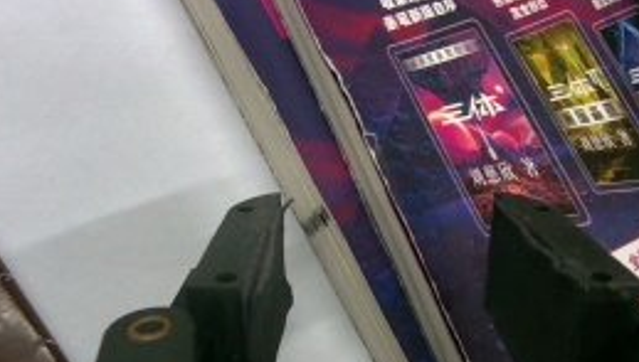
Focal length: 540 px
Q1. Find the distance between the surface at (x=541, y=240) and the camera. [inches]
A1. Its depth is about 3.2 in.

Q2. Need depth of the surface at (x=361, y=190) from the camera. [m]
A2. The surface at (x=361, y=190) sits about 0.127 m away.

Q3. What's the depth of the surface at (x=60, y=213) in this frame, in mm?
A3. Depth: 111 mm.

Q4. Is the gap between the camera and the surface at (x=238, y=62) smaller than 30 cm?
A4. Yes.

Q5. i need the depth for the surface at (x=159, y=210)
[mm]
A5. It's about 119 mm away.

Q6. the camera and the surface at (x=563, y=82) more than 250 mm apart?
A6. No.

